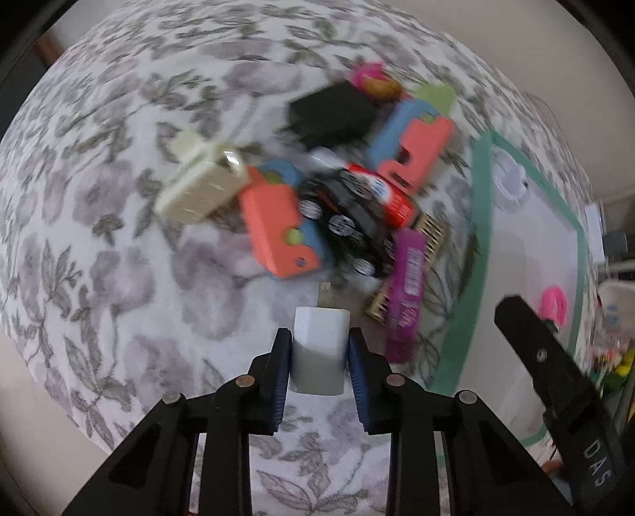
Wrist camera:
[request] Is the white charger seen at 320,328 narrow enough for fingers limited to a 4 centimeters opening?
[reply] Yes.
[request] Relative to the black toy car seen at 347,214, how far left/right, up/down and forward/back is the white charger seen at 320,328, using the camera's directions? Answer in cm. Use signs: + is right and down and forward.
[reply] (-1.4, 5.6, -1.3)
